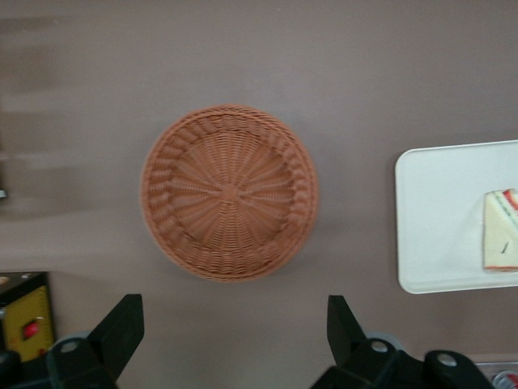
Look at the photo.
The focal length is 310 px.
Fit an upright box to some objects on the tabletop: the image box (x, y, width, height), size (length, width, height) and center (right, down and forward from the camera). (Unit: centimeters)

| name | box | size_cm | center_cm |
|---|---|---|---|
| brown wicker basket | [141, 105, 177, 177] | [28.3, 28.2, 5.9] | [-5.0, 0.1, 54.2] |

